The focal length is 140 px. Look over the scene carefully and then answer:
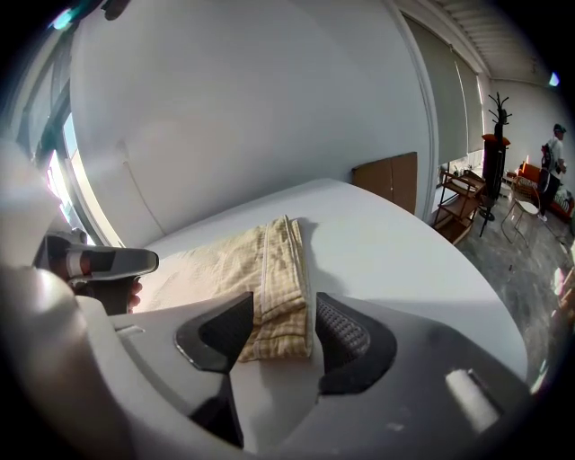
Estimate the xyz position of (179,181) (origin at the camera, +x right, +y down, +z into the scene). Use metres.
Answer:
(-0.501, -0.216, 0.519)

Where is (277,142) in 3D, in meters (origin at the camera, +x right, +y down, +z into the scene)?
(-0.040, -0.369, 0.533)

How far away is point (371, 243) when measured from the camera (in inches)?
6.24

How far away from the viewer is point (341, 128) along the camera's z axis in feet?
1.786

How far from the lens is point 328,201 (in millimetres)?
298

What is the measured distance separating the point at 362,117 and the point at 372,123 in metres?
0.073

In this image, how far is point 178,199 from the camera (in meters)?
0.553

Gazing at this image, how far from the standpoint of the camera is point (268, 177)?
0.596m

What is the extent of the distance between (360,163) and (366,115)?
26.7cm

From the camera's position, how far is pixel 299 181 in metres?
0.631

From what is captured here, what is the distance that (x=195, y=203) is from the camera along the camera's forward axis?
1.901 feet

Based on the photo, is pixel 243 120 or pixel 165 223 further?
pixel 165 223

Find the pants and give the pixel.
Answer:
[255, 260]

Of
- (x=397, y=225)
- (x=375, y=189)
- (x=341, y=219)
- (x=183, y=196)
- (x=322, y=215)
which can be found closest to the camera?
(x=397, y=225)

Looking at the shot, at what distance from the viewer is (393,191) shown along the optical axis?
72.9 cm

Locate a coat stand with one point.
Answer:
(498,135)

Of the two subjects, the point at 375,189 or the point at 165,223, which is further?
the point at 375,189

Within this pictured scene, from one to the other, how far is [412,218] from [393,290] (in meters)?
0.130

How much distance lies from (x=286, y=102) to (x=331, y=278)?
0.670m
